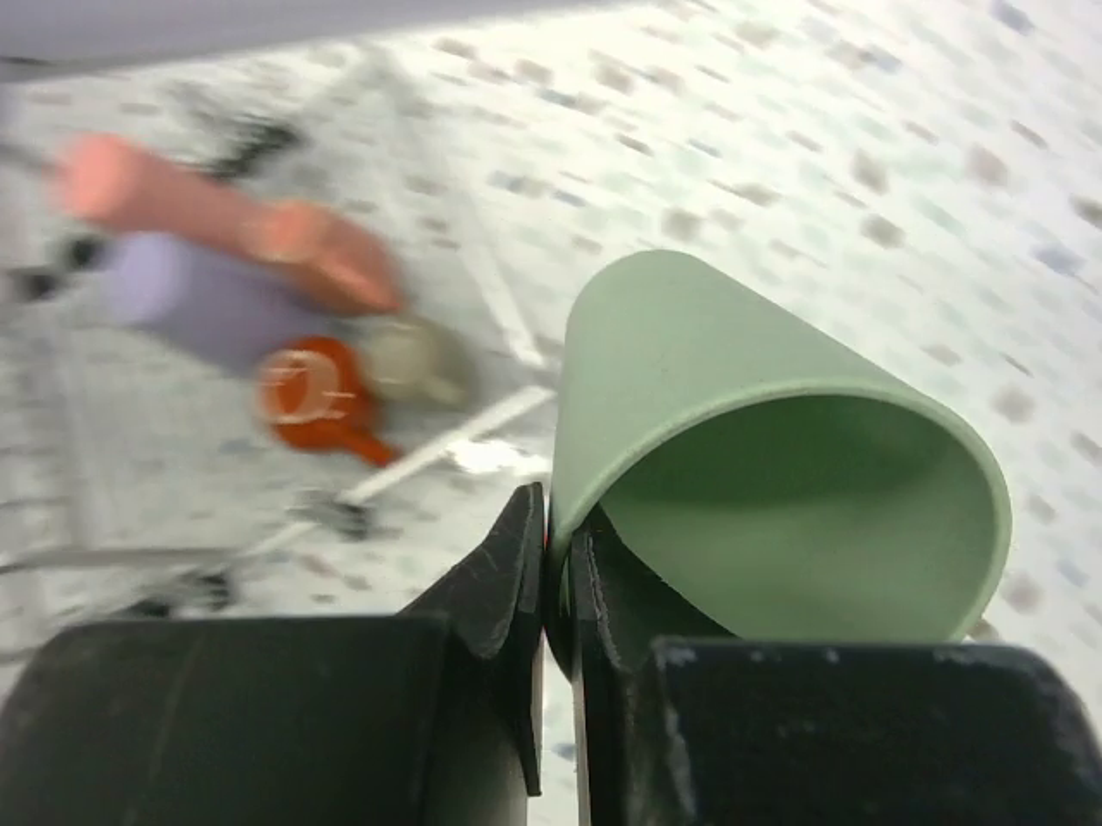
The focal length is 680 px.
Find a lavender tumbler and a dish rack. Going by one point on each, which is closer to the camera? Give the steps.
Lavender tumbler: pixel (212, 305), depth ≈ 41.6 cm
Dish rack: pixel (147, 486), depth ≈ 58.3 cm
Comparison: 41.6 < 58.3
Closer: lavender tumbler
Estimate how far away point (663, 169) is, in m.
0.523
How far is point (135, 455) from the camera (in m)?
0.591
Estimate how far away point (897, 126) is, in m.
0.487
